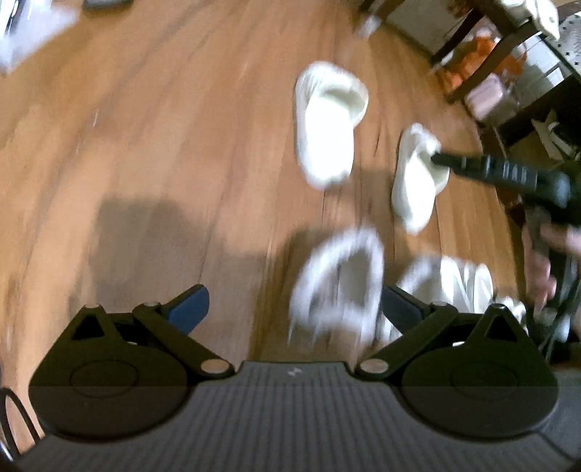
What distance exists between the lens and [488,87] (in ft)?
2.50

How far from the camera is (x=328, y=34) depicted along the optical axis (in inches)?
22.82

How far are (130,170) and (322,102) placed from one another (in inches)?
12.11

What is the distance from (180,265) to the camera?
26.6cm

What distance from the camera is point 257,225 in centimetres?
32.3

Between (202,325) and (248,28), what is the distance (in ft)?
1.81

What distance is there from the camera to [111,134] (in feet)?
0.87

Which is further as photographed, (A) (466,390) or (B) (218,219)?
(B) (218,219)

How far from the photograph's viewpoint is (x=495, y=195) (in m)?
0.74

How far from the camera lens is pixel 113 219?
245 mm

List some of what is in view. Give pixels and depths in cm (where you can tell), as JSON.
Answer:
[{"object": "wooden floor", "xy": [163, 145], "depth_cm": 29.6}, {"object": "blurred fleece-lined slipper", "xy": [340, 281]}]

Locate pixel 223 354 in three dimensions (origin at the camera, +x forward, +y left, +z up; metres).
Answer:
(0.255, 0.075, -0.134)

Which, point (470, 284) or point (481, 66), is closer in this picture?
point (470, 284)

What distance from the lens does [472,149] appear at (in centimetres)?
77.2

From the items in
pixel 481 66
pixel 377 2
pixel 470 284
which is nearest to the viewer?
pixel 470 284

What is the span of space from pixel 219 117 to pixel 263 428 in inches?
14.67

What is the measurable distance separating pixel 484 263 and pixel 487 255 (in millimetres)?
39

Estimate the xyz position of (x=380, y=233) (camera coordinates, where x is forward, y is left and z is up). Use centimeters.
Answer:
(41.6, -13.8, -1.0)
